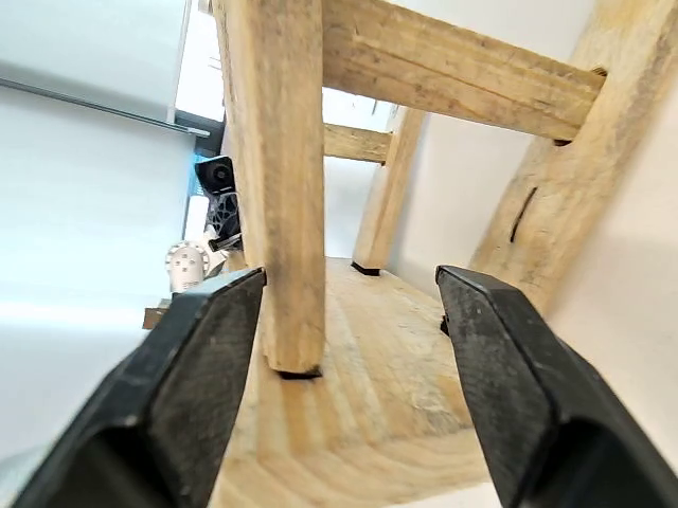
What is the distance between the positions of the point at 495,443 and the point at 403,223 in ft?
0.783

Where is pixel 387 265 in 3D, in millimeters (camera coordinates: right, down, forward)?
(41, -1, 309)

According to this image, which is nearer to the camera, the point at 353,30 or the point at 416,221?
the point at 353,30

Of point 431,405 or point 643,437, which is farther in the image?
point 431,405

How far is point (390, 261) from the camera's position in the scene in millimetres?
307

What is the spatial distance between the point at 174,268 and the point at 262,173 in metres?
0.404

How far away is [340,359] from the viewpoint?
0.130 m

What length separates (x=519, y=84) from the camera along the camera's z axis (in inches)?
4.74

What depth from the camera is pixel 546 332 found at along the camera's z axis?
0.201 feet

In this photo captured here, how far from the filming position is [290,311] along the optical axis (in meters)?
0.109

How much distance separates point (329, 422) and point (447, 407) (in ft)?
0.138

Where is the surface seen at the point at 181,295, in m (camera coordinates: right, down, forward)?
(-0.036, 0.007, 0.070)

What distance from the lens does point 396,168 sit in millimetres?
285

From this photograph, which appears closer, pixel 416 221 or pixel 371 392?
pixel 371 392

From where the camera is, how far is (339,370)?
4.86 inches

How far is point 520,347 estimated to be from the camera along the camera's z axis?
5.8 cm

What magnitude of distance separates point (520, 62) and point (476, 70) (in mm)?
19

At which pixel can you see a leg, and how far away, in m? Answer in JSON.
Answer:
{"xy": [279, 179], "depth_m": 0.096}
